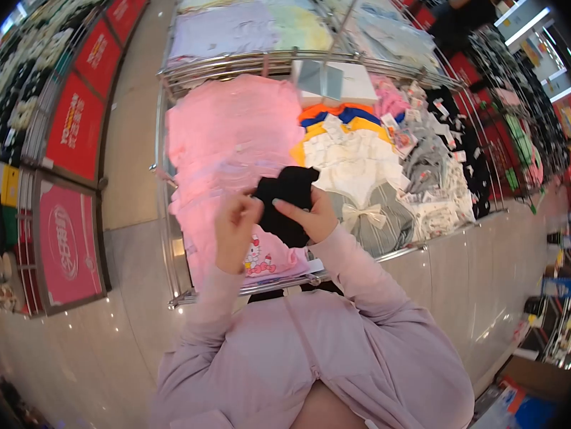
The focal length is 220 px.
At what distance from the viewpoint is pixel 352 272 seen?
320 millimetres

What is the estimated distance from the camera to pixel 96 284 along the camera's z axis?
97.9cm

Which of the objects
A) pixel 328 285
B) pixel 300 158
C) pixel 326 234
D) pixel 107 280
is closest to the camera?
pixel 326 234

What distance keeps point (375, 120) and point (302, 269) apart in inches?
23.80

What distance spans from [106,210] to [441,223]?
204.7 centimetres

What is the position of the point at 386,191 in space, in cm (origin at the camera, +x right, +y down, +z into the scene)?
(33.9, -7.9, 67.9)

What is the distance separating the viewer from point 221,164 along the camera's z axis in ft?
2.06

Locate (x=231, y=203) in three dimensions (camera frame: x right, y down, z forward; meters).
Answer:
(-0.081, -0.017, 0.319)

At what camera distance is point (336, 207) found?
2.177 ft

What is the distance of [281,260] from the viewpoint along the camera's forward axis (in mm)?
605

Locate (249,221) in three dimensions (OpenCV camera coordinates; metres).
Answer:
(-0.051, 0.009, 0.303)

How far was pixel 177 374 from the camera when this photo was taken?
232mm

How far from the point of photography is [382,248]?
66.0 centimetres

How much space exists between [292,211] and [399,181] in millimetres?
550

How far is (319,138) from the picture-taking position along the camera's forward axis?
0.67 m

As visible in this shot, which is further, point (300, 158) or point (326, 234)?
point (300, 158)

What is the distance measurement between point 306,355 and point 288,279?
342 mm

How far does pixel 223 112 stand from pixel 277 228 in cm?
49.5

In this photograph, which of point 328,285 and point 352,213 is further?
point 352,213

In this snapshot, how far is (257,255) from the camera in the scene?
631 mm

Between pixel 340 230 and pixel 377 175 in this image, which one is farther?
pixel 377 175

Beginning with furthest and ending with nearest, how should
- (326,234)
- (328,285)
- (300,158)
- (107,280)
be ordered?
(107,280), (300,158), (328,285), (326,234)

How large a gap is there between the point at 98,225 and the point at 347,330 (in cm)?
163.3
